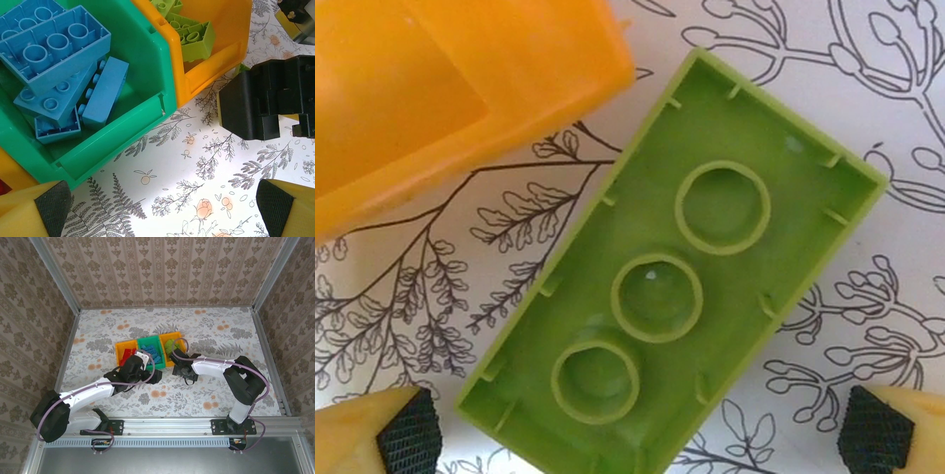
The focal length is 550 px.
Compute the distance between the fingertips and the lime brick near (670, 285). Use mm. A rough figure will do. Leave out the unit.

26

